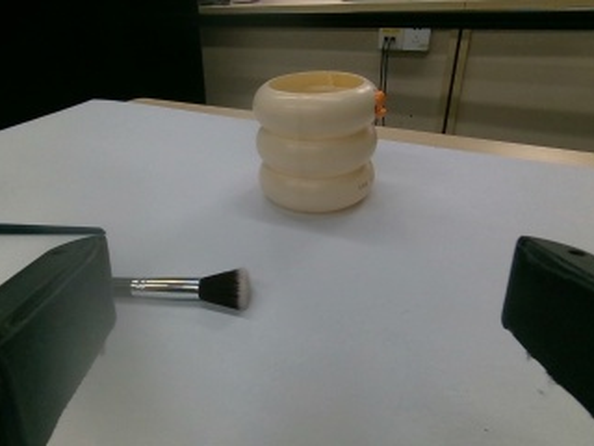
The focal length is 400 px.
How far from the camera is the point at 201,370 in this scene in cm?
20.9

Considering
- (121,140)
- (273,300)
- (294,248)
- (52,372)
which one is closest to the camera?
(52,372)

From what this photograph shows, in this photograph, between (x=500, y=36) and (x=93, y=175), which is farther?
(x=500, y=36)

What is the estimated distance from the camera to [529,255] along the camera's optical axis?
77 millimetres

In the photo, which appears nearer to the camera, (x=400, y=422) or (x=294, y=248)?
(x=400, y=422)

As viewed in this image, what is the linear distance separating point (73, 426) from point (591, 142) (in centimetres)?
160.7

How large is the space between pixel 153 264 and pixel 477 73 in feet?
4.686

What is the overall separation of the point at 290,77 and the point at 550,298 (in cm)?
32.1

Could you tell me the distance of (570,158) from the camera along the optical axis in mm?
479

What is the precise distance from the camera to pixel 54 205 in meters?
0.368

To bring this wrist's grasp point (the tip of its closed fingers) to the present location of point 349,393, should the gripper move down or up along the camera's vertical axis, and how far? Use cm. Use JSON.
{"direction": "down", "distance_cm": 7.6}

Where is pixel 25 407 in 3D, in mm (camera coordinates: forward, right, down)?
(58, -41, 28)

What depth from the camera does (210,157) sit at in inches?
17.94

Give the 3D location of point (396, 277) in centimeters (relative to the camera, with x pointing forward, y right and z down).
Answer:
(27.0, 6.5, 3.6)

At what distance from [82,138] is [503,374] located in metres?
0.544

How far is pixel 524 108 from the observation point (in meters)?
1.389

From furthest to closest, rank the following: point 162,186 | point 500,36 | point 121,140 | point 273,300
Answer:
point 500,36 → point 121,140 → point 162,186 → point 273,300

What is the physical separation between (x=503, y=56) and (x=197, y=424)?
150.6cm

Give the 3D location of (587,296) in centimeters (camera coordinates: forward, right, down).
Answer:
(6.5, 4.5, 1.1)

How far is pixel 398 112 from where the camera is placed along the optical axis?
157.0cm

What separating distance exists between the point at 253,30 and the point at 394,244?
5.179 ft

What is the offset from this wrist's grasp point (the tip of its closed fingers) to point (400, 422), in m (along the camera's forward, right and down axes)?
(0.071, 0.045, 0.083)

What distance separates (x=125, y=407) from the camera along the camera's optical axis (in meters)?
0.190

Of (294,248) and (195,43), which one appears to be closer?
(294,248)

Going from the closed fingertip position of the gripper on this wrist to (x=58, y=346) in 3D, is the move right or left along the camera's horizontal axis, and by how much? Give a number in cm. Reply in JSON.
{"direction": "left", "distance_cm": 4.2}

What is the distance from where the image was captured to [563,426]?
0.182 meters

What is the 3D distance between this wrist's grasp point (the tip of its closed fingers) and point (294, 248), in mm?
189
